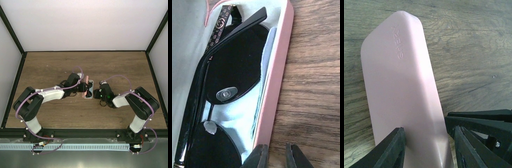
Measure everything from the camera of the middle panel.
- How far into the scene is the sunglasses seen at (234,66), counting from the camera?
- The sunglasses seen at (234,66) sits about 12.3 centimeters away.
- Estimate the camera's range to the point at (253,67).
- The depth is 11.8 centimeters.
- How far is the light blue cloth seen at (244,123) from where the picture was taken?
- It's about 11.5 centimeters away.
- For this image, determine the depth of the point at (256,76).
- The camera is 11.6 centimeters from the point at (256,76).
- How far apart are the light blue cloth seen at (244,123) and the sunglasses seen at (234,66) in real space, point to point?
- About 3.7 centimeters apart.
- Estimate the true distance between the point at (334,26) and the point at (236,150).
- It's about 9.3 centimeters.
